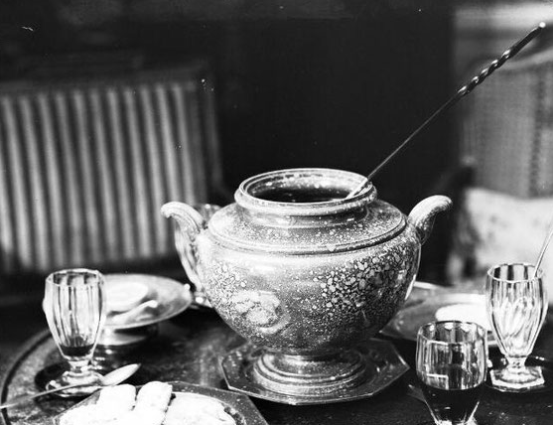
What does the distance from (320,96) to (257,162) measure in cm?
23

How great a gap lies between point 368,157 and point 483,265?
0.50 metres

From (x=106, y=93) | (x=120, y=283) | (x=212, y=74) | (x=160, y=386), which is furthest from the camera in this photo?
(x=212, y=74)

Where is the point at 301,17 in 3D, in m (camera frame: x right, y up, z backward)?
(0.06, 0.48, -2.44)

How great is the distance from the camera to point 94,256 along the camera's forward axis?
2.03 m

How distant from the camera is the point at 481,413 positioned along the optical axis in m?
1.10

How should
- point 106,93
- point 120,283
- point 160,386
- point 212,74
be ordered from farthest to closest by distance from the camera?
point 212,74 → point 106,93 → point 120,283 → point 160,386

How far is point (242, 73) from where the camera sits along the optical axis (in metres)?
2.43

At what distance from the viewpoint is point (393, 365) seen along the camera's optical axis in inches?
46.7

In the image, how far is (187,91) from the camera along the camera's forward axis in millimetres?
2050

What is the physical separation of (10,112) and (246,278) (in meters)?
1.04

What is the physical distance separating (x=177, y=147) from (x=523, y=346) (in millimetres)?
1067

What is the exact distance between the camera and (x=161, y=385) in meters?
1.11

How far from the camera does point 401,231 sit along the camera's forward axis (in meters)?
1.11

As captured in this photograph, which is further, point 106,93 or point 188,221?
point 106,93

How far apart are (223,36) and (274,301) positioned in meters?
1.46

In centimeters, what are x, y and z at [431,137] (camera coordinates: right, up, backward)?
(42, 20, -264)

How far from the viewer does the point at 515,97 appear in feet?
7.31

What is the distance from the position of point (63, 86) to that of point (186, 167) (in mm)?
298

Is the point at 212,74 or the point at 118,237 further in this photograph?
the point at 212,74

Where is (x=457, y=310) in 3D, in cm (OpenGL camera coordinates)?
(24, -13, -132)

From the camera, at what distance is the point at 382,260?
3.48 ft

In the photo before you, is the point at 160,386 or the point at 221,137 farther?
the point at 221,137
